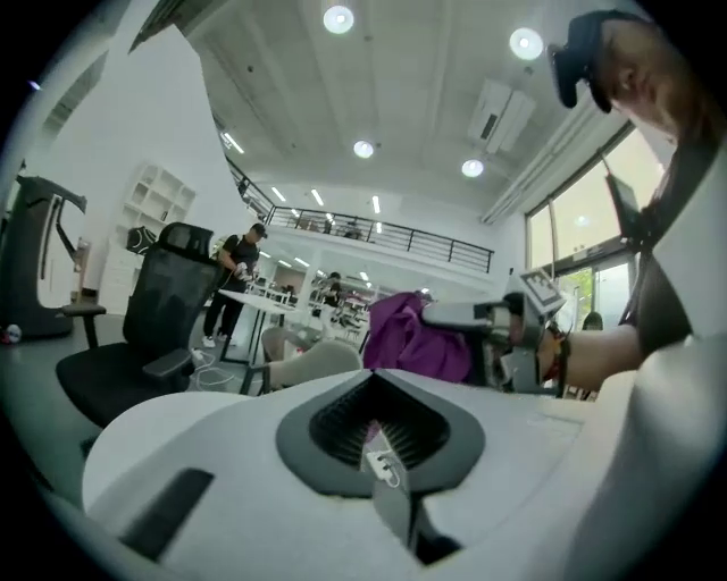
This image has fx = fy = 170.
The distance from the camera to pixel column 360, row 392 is 0.089 m.
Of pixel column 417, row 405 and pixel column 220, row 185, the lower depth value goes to pixel column 417, row 405.
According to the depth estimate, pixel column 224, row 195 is 2.452 m from the camera.
